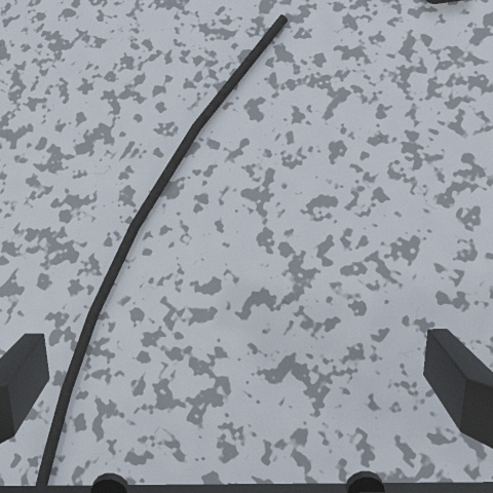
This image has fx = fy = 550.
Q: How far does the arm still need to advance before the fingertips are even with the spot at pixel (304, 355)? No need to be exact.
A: 4 cm
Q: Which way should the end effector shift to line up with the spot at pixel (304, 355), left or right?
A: Right
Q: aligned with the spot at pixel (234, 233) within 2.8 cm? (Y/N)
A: Y
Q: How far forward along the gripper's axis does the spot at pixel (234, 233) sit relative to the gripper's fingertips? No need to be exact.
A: 7 cm
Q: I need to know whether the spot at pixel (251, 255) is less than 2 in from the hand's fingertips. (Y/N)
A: N
